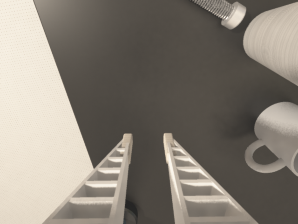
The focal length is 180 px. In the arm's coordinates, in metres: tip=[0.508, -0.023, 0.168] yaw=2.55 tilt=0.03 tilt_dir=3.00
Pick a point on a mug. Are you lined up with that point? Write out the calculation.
Mug: pixel (276, 138)
Spot straight below the gripper: (144, 81)
Gap right in the image ≈ 0.166 m
Gap up in the image ≈ -0.063 m
Image right, in the arm's axes = (cos(yaw), sin(yaw)) = (cos(2.55), sin(2.55)) = (-0.830, 0.558)
Image up, in the arm's axes = (-sin(yaw), cos(yaw)) = (-0.558, -0.830)
Move = gap right * image right + gap up * image up = 0.166 * (-0.830, 0.558) + (-0.063) * (-0.558, -0.830) = (-0.103, 0.145) m
New position = tip + move = (0.508, -0.023) + (-0.103, 0.145) = (0.405, 0.122) m
Distance to move = sqrt((-0.103)^2 + 0.145^2) = 0.178 m
Lined up (within 0.02 m)? 0.178 >= 0.02, so no
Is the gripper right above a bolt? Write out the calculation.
Bolt: pixel (225, 11)
Spot straight below the gripper: (144, 81)
Gap right in the image ≈ 0.086 m
Gap up in the image ≈ 0.080 m
Image right, in the arm's axes = (cos(yaw), sin(yaw)) = (cos(2.55), sin(2.55)) = (-0.830, 0.558)
Image up, in the arm's axes = (-sin(yaw), cos(yaw)) = (-0.558, -0.830)
Move = gap right * image right + gap up * image up = 0.086 * (-0.830, 0.558) + 0.080 * (-0.558, -0.830) = (-0.116, -0.018) m
New position = tip + move = (0.508, -0.023) + (-0.116, -0.018) = (0.392, -0.041) m
Distance to move = sqrt((-0.116)^2 + (-0.018)^2) = 0.117 m
Lined up (within 0.02 m)? 0.117 >= 0.02, so no
